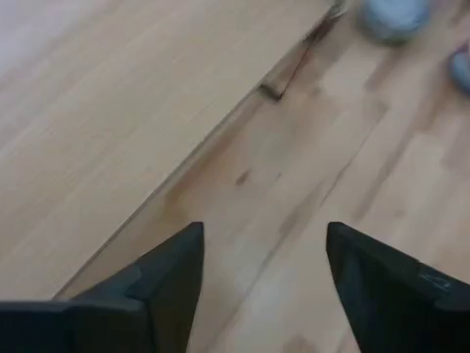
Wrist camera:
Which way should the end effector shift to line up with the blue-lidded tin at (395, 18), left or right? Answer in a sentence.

I'm going with right.

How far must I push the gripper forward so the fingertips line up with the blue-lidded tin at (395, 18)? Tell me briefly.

Estimated 36.2 cm.

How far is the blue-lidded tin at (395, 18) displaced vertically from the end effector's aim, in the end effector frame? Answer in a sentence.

I'd say 11.3 cm up.

